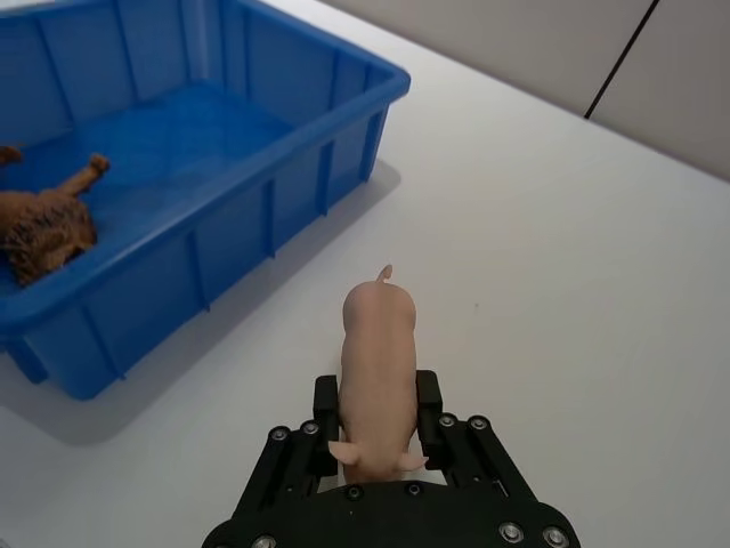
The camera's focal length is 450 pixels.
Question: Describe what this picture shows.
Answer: A black gripper is positioned around a pink toy pig on a white table, next to a blue bin with a brown toy animal inside.

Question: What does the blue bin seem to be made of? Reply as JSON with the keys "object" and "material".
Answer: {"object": "blue bin", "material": "plastic"}

Question: Next: depth of the spot at pixel (639, 194) minus depth of the spot at pixel (220, 418). Answer in millimetres. Digits only.
Answer: 176

Question: How far away does the spot at pixel (147, 231) sit from the point where this was shot? Answer in millimetres. Digits only.
Answer: 148

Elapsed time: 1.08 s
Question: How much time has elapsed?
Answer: 1.08 s

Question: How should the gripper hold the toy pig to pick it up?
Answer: Gently, by both sides of its body

Question: Tell me which of the pale pink doll at pixel (376, 344) and the blue box at pixel (343, 71) sits nearer to the lens.
Answer: pale pink doll

Question: checking depth order, the white table at pixel (570, 263) or the spot at pixel (188, 323) nearer the camera?
Answer: spot at pixel (188, 323)

